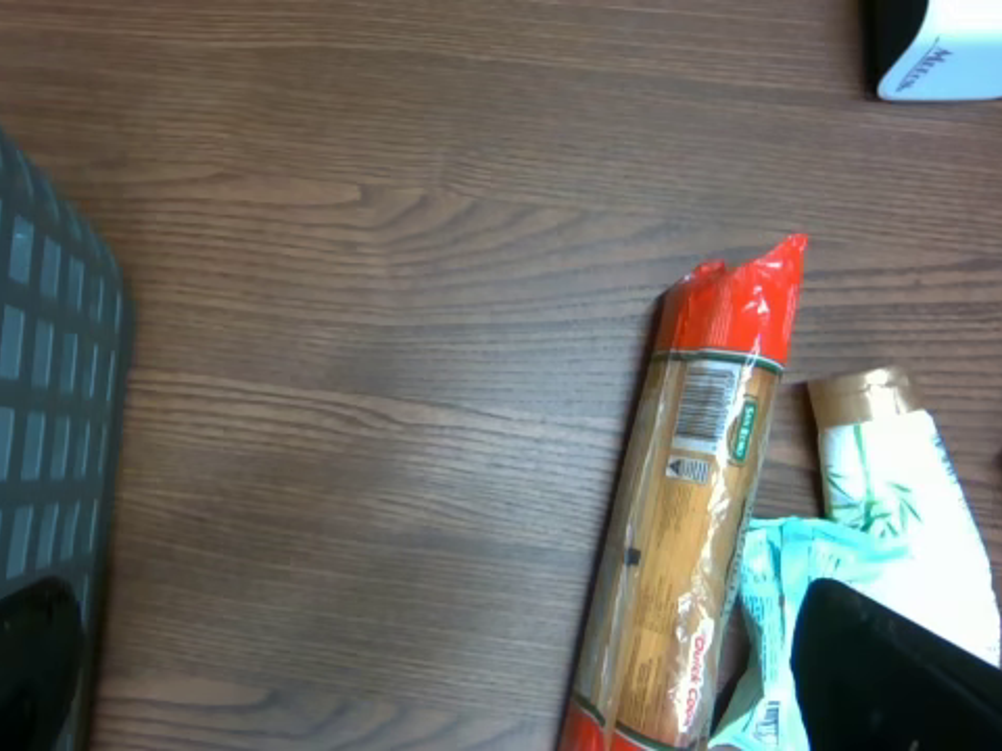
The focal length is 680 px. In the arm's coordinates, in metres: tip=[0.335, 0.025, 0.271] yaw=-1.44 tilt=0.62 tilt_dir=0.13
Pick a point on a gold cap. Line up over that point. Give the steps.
Gold cap: pixel (856, 397)
Going straight down, the gripper lands at: (424, 521)
Offset right in the picture: about 0.222 m
Offset up in the picture: about 0.067 m
Picture right, in the arm's axes = (cos(yaw), sin(yaw)) = (cos(-1.44), sin(-1.44)) = (0.130, -0.991)
Picture up, in the arm's axes = (-sin(yaw), cos(yaw)) = (0.991, 0.130)
Move = offset right * picture right + offset up * picture up = 0.222 * (0.130, -0.991) + 0.067 * (0.991, 0.130) = (0.095, -0.211) m
Goal = tip + move = (0.335, 0.025) + (0.095, -0.211) = (0.430, -0.186) m
Distance to move = sqrt(0.095^2 + (-0.211)^2) = 0.231 m
Lined up to begin with (within 0.02 m)? 0.231 >= 0.02, so no
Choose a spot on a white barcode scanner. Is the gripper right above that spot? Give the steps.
White barcode scanner: pixel (963, 51)
Going straight down, the gripper lands at: (424, 521)
Offset right in the picture: about 0.283 m
Offset up in the picture: about 0.250 m
Picture right, in the arm's axes = (cos(yaw), sin(yaw)) = (cos(-1.44), sin(-1.44)) = (0.130, -0.991)
Picture up, in the arm's axes = (-sin(yaw), cos(yaw)) = (0.991, 0.130)
Move = offset right * picture right + offset up * picture up = 0.283 * (0.130, -0.991) + 0.250 * (0.991, 0.130) = (0.285, -0.248) m
Goal = tip + move = (0.335, 0.025) + (0.285, -0.248) = (0.620, -0.223) m
Distance to move = sqrt(0.285^2 + (-0.248)^2) = 0.378 m
Lined up (within 0.02 m)? 0.378 >= 0.02, so no
